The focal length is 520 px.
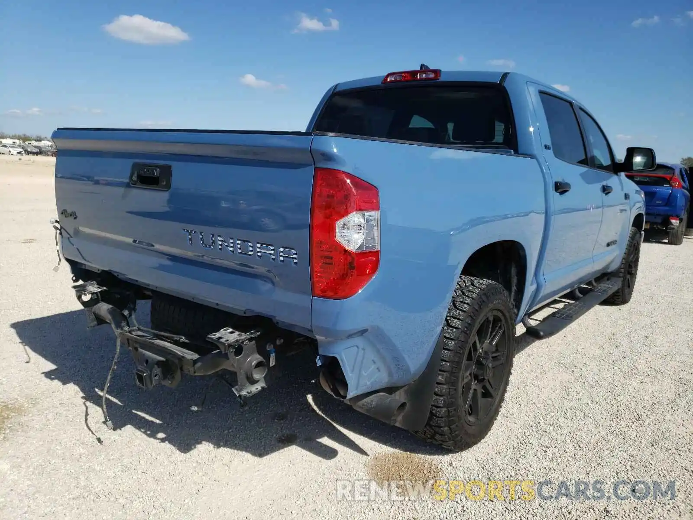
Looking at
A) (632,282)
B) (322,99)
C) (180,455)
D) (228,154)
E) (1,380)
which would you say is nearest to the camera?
(228,154)

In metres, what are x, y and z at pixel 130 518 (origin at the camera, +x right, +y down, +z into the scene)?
(-0.95, 1.14, 2.28)

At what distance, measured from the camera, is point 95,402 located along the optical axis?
3.29m

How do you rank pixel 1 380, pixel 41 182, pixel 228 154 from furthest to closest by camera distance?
1. pixel 41 182
2. pixel 1 380
3. pixel 228 154

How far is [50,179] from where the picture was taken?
2839 cm

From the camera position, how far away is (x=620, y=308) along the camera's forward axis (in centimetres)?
598

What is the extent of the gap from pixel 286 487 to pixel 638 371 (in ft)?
9.93

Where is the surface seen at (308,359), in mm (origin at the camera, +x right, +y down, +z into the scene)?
(-275, 725, 3766)

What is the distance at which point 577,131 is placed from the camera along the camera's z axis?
4.25 metres

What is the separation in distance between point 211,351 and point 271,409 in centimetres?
77

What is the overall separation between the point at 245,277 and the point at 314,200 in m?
0.53

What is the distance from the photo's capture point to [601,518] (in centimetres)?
237

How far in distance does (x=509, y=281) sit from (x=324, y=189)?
1.72m

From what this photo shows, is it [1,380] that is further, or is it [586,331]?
[586,331]

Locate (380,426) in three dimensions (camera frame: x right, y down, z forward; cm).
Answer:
(21, 101, 314)

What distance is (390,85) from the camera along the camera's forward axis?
3875 millimetres

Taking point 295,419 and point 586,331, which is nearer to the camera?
point 295,419

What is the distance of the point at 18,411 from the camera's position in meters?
3.18

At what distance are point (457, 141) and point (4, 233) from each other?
9234 millimetres

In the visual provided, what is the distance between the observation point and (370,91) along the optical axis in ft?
13.1

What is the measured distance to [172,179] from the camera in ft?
8.02

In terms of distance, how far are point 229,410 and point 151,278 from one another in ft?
3.51

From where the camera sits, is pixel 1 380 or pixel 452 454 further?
pixel 1 380
